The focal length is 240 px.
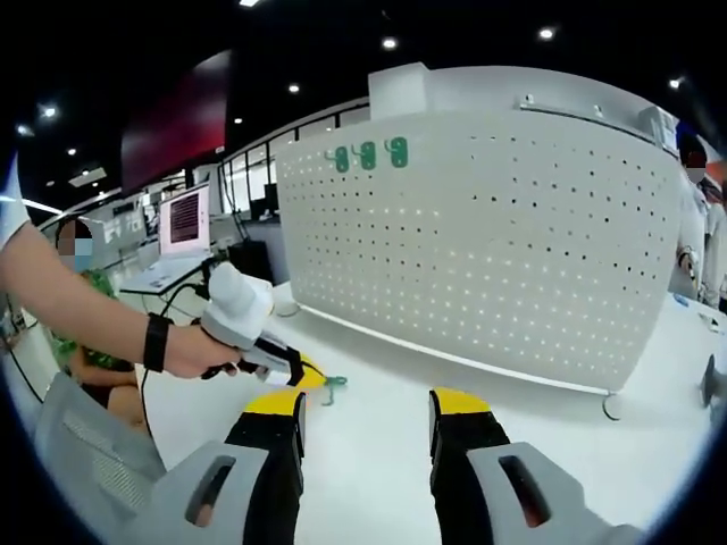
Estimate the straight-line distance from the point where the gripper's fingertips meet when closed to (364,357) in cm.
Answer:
27.3

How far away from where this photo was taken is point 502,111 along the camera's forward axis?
19.7cm

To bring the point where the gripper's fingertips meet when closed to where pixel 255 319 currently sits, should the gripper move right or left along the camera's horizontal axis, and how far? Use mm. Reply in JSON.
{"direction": "left", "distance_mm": 124}

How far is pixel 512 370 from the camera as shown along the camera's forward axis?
0.306 m

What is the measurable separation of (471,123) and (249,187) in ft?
19.808

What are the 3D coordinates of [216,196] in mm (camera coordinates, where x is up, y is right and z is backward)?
(2059, -3696, -4783)

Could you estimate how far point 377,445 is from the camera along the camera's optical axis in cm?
23.3

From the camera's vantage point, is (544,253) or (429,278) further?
(429,278)

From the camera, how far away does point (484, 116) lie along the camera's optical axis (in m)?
0.213

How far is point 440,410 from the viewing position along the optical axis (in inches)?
3.22

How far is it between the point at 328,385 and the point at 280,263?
7.453 ft

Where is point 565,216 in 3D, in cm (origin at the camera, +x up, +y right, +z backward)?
(7.6, 23.0, -20.2)

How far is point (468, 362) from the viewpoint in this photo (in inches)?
13.80

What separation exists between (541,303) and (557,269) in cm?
5.1

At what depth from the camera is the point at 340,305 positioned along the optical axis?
0.474 metres

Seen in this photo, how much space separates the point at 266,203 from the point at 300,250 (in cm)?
253.9

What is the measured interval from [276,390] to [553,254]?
1.392 feet

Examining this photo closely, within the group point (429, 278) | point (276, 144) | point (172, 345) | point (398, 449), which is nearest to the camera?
point (172, 345)

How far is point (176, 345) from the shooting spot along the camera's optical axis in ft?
0.611

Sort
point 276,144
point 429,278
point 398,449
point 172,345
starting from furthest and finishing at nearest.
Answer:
point 276,144
point 429,278
point 398,449
point 172,345

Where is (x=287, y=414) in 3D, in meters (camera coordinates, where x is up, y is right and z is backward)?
(-0.052, -0.031, -0.079)

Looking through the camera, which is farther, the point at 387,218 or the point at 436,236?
the point at 387,218

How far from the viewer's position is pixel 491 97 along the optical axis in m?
1.744

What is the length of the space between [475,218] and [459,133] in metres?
0.111

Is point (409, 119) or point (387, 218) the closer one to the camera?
point (409, 119)

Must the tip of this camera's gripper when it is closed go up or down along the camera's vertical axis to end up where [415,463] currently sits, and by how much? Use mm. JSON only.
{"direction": "down", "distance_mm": 147}

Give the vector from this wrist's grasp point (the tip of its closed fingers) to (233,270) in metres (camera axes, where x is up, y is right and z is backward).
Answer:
(0.065, -0.137, -0.073)
